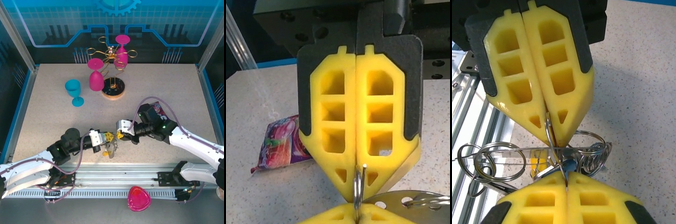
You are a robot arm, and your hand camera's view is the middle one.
1. left or right of the gripper, the purple snack packet located at (281, 143)? Answer in a sentence.
For alignment with the purple snack packet located at (281, 143), the direction of travel is left.
2. What's the range from the camera to the purple snack packet located at (281, 143)? Roughly is fine. Answer in a sentence.
From the lens, the purple snack packet located at (281, 143) is about 40 cm away.
